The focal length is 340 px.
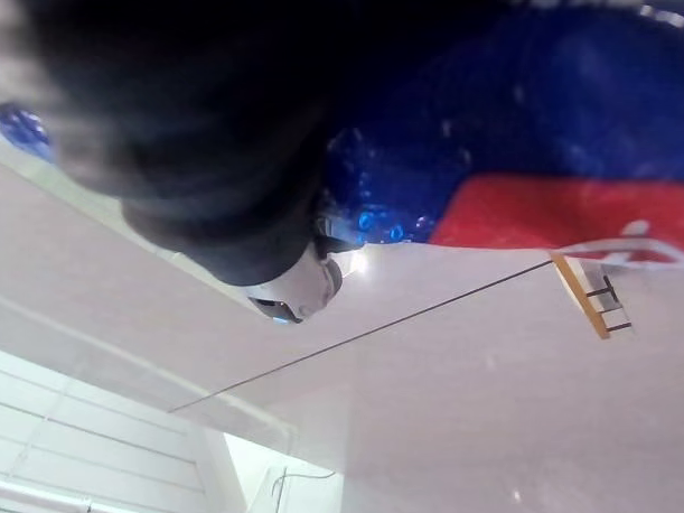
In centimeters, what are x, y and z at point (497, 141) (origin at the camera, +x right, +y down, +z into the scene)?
(3.2, -2.4, 7.2)

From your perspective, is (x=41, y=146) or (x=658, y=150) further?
(x=41, y=146)

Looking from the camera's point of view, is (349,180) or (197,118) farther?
(349,180)

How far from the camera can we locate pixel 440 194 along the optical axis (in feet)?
0.276

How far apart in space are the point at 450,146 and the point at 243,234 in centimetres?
5.3

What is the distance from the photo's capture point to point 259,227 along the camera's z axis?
85 mm

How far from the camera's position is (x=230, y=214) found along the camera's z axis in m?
0.078

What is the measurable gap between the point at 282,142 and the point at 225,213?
2.1 cm

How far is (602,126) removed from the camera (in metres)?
0.065

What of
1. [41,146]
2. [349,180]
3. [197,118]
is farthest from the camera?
[41,146]

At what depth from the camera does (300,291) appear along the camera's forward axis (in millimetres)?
117

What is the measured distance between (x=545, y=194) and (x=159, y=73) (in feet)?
0.257

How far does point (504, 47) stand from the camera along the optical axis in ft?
0.205

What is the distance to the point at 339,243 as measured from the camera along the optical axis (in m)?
0.107

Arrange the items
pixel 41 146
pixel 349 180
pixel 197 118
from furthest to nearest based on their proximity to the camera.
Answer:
1. pixel 41 146
2. pixel 349 180
3. pixel 197 118

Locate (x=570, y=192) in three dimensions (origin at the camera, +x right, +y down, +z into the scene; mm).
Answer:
(48, -14, 74)

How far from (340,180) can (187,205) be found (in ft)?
0.124

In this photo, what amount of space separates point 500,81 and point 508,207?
28 mm

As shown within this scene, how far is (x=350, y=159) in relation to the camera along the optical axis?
80 millimetres

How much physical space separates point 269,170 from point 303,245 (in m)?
0.032

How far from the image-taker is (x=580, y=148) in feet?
0.226

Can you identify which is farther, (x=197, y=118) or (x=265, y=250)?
(x=265, y=250)

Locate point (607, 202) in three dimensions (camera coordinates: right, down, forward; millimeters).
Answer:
(55, -11, 73)
